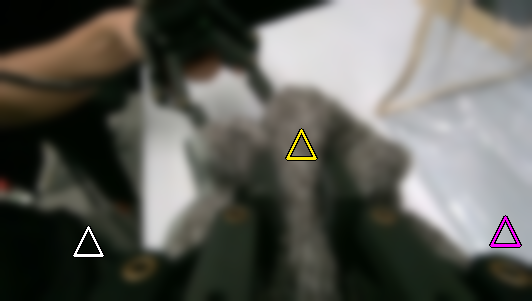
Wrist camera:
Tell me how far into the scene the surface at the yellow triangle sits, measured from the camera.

About 99 millimetres from the camera.

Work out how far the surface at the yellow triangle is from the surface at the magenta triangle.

242 millimetres

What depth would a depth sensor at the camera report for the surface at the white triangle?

345 millimetres or so.

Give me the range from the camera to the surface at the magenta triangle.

Depth: 231 millimetres.

